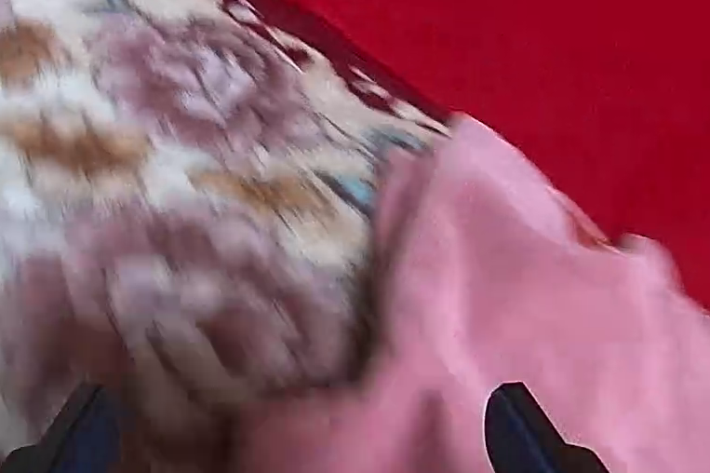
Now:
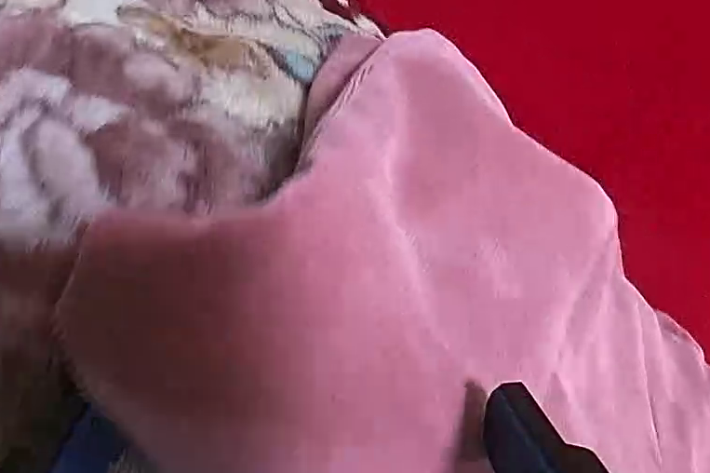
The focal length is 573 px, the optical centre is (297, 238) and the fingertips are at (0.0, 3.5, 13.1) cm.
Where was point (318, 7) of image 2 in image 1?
[361, 109]
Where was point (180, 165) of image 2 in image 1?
[282, 331]
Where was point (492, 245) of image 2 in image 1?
[547, 348]
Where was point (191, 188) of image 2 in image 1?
[295, 352]
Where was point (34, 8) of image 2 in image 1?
[120, 203]
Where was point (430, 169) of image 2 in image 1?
[487, 292]
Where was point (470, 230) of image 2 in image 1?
[528, 340]
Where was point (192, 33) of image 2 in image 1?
[260, 182]
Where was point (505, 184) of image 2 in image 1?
[552, 280]
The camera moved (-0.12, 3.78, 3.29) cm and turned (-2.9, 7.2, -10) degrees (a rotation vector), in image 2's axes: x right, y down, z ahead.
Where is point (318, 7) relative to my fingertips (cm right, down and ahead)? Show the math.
In image 1: (361, 109)
Lens distortion: too large to triangulate
Estimated depth: about 30.7 cm
Right of the camera: about 1.2 cm
Down from the camera: about -13.1 cm
From the fingertips = (right, down, depth) - fingertips = (1.2, -13.1, 30.7) - (0.0, 3.5, 13.1) = (1.2, -16.6, 17.6) cm
Between the fingers? no
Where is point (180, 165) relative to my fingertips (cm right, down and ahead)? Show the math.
In image 1: (282, 331)
Lens distortion: small
Corrected for the turn = (282, 331) rotated by (2.9, -7.2, 10) degrees = (196, 292)
Disparity in y = 292 - 165 = 127 px
Pixels from centre = 292 - 238 = 54 px
Depth = (focal length * move down - pixels from centre * move ahead) / disparity = (573 * 3.78 - 54 * 3.29) / 127 = (2165.94 - 177.66) / 127 = 1988.28 / 127 = 15.7 cm
Right of the camera = (x - centre x) * depth / focal length = (180 - 297) * 15.7 / 573 = -3.2 cm
Down from the camera = (y - centre y) * depth / focal length = (165 - 238) * 15.7 / 573 = -2.0 cm
From the fingertips = (right, down, depth) - fingertips = (-3.2, -2.0, 15.7) - (0.0, 3.5, 13.1) = (-3.2, -5.5, 2.6) cm
Between the fingers? no
